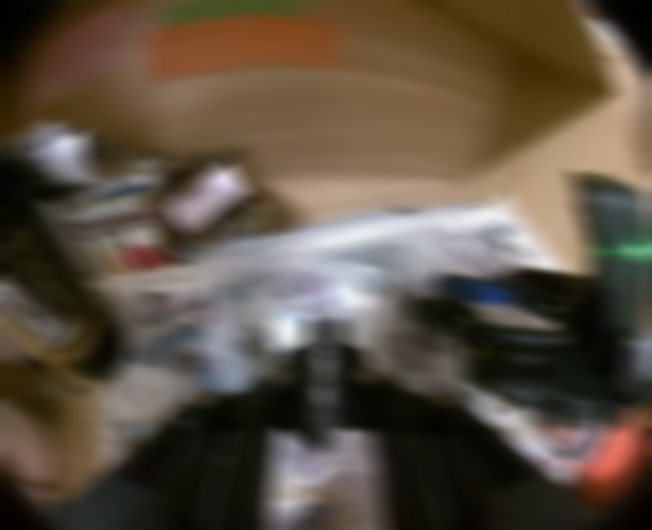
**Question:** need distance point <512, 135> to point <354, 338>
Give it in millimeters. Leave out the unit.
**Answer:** 429

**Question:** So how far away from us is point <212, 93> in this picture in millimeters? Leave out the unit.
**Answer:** 197

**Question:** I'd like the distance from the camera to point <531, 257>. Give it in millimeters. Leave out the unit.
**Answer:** 322

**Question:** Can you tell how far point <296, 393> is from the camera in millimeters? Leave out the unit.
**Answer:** 75

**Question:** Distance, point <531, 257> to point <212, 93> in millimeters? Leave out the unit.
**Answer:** 513

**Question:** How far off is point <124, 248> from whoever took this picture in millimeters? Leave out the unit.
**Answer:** 161

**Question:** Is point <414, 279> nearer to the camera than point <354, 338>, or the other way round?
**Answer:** point <354, 338>

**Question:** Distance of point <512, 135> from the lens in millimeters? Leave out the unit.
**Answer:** 304

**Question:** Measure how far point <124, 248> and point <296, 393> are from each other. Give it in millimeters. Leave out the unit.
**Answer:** 191

